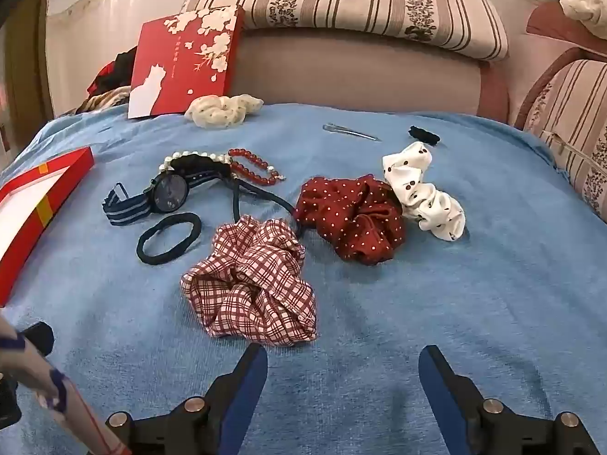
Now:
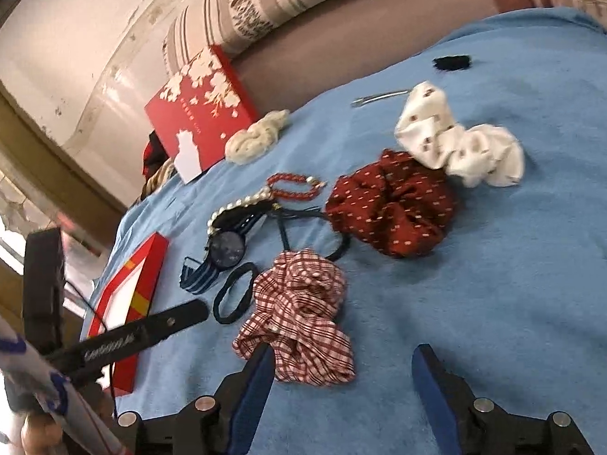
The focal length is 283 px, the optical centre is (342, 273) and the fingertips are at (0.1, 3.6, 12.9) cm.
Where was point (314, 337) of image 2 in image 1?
[291, 292]
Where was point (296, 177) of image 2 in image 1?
[259, 161]
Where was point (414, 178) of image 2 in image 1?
[385, 205]
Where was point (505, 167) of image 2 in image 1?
[452, 227]
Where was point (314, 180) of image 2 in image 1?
[274, 171]
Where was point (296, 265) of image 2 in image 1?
[274, 227]
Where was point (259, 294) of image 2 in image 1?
[224, 240]
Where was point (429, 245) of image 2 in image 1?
[384, 258]
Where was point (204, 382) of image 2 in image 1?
[109, 318]
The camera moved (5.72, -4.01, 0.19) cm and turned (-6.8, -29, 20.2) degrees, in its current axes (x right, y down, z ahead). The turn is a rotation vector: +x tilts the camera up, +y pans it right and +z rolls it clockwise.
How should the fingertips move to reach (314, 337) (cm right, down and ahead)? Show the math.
Same point in image 1: (291, 292)
Lens distortion: small
Without the rotation = (291, 292) rotated by (6.8, 29, -20.2) degrees = (439, 249)
Shift in x = 439 - 314 = 125 px
Pixels from centre = 439 - 342 = 97 px
Depth = (focal length * move right - pixels from centre * move ahead) / shift = (283 * 5.72 - 97 * 0.19) / 125 = (1618.76 - 18.43) / 125 = 1600.33 / 125 = 12.8 cm
Right of the camera = (x - centre x) * depth / focal length = (314 - 342) * 12.8 / 283 = -1.3 cm
Down from the camera = (y - centre y) * depth / focal length = (337 - 273) * 12.8 / 283 = 2.9 cm
Offset = (right, down, depth) - fingertips = (-1.3, 2.9, 12.8) - (0.1, 3.6, 12.9) = (-1.4, -0.7, -0.1) cm
Would closing now pinch that exact spot? yes
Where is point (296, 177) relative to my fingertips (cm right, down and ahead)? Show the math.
Same point in image 1: (259, 161)
Lens distortion: too large to triangulate
Depth ~ 27.9 cm
Right of the camera ~ -4.8 cm
Down from the camera ~ -10.0 cm
Offset = (right, down, depth) - fingertips = (-4.8, -10.0, 27.9) - (0.1, 3.6, 12.9) = (-4.9, -13.6, 15.0) cm
Would closing now pinch that exact spot? no
